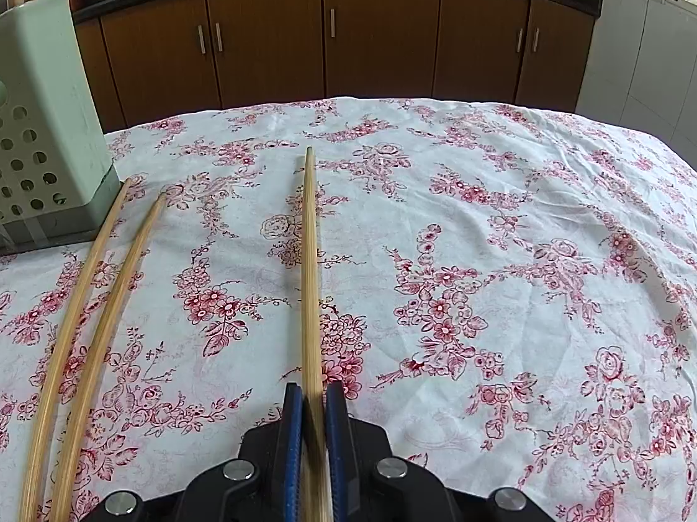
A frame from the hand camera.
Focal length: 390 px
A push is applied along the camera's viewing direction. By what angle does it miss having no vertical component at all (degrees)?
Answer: 44 deg
